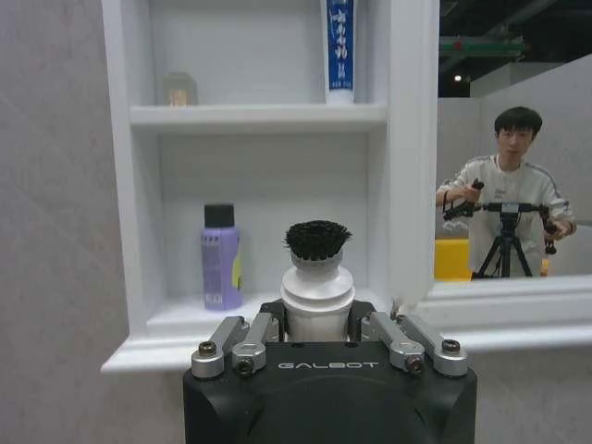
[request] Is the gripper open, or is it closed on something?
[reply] Closed on a white object
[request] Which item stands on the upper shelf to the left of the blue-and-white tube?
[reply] A small, translucent, yellowish container stands to the left of the tube.
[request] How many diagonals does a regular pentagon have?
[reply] A regular pentagon has five diagonals.
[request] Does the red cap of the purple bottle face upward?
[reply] It faces upward, but the cap is black, not red.
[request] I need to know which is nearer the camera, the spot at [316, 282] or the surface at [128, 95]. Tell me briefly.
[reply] The spot at [316, 282].
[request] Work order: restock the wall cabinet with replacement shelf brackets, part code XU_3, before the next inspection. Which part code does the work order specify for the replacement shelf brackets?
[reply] XU_3
